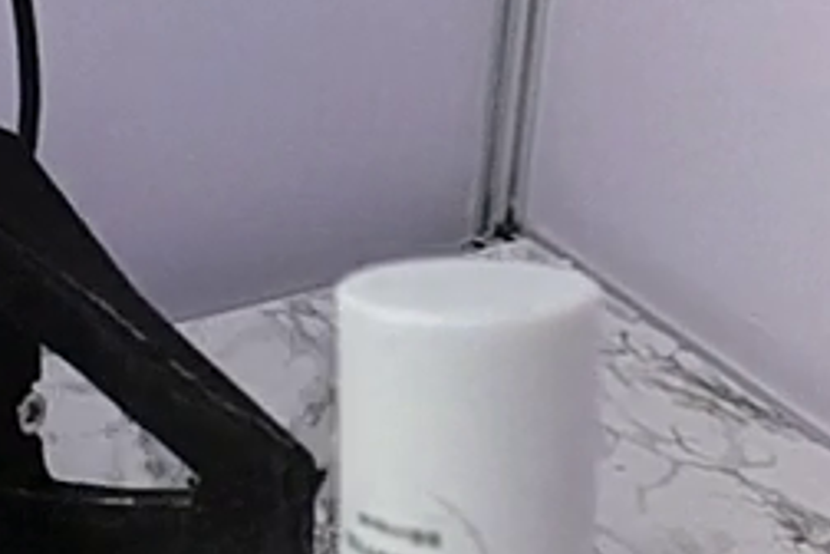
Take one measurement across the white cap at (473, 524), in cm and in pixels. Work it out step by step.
Actual size ~ 1.5 cm
Edges: (340, 524), (594, 524)
Apparent size = 594 - 340 = 254 px
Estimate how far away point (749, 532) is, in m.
0.62
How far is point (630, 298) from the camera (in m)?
0.88
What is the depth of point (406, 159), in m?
0.94
